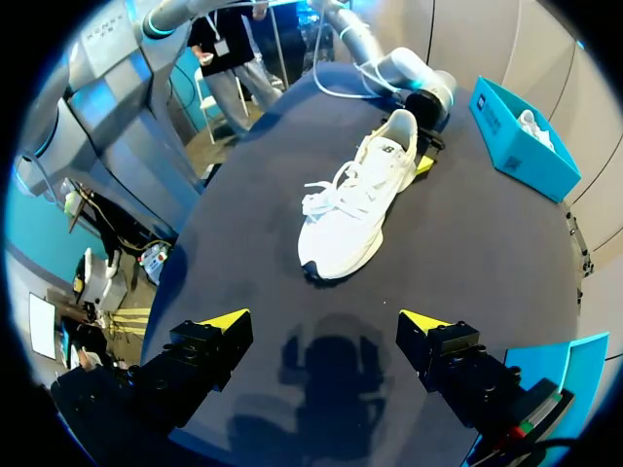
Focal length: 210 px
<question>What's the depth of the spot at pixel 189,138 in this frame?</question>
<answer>180.5 cm</answer>
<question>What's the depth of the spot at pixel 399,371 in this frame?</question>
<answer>22.2 cm</answer>
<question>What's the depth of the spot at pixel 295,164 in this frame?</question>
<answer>38.9 cm</answer>
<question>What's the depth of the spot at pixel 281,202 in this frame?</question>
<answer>35.0 cm</answer>
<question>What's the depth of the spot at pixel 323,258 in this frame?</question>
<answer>24.2 cm</answer>
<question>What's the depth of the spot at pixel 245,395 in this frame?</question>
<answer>21.8 cm</answer>
